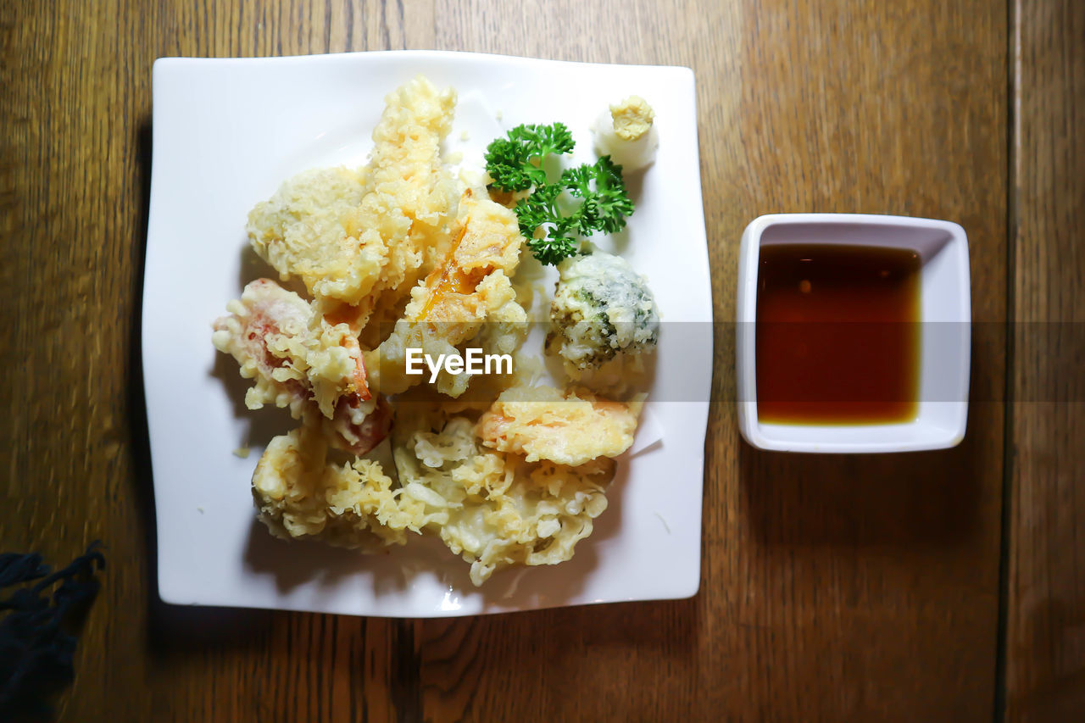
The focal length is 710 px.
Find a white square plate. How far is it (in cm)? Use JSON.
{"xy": [203, 273], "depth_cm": 27.9}
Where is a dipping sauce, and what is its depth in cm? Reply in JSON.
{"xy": [837, 335], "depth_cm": 29.9}
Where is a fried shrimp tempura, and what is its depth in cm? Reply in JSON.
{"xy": [368, 211], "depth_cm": 24.7}
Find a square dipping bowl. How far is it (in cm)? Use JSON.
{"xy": [933, 331], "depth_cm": 29.3}
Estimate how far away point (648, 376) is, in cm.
28.5
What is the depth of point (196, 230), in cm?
27.8
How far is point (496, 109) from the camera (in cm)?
28.2
